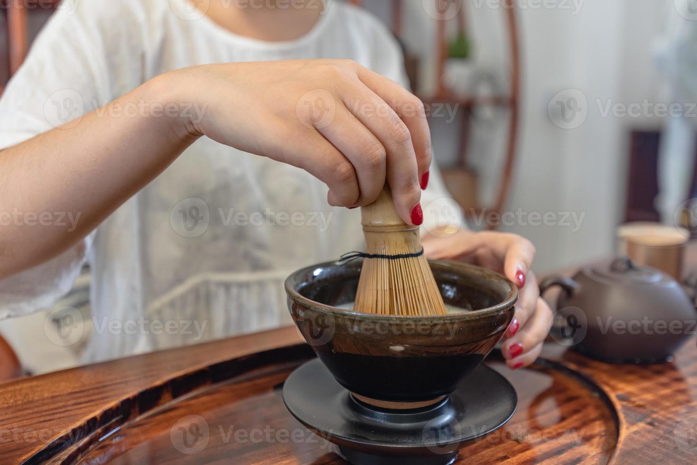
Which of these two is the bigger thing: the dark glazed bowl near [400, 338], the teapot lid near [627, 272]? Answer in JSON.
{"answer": "dark glazed bowl"}
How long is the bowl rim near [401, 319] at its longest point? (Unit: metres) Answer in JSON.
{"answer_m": 0.120}
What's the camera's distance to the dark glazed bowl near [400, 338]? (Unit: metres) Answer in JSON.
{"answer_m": 0.439}
